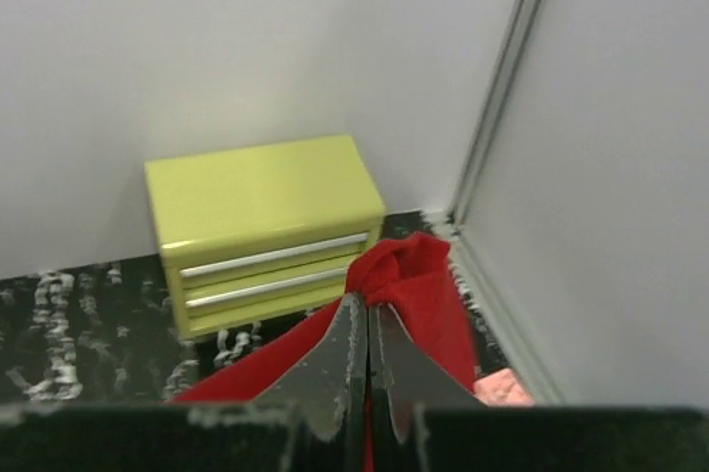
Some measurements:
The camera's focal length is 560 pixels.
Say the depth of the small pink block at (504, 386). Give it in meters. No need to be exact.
0.70 m
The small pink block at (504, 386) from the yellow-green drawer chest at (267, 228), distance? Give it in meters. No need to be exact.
0.35 m
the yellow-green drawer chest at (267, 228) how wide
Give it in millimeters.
276 mm
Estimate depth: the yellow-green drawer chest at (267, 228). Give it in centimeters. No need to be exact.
67 cm
